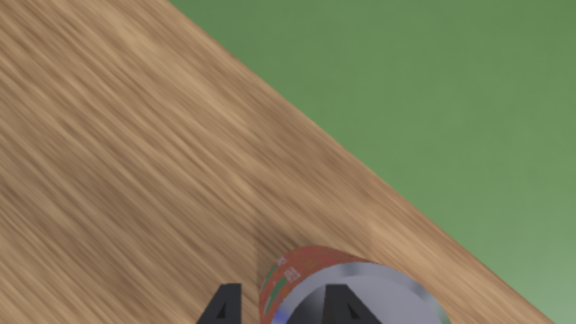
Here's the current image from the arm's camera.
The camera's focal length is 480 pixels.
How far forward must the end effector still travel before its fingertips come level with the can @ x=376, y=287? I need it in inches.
1.7 in
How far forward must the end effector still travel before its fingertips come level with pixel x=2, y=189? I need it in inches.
6.6 in
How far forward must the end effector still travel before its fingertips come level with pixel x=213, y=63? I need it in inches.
8.4 in
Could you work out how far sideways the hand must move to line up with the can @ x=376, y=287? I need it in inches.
right by 1.4 in
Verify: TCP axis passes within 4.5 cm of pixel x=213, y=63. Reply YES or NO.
YES
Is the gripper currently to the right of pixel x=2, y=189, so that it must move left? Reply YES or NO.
YES
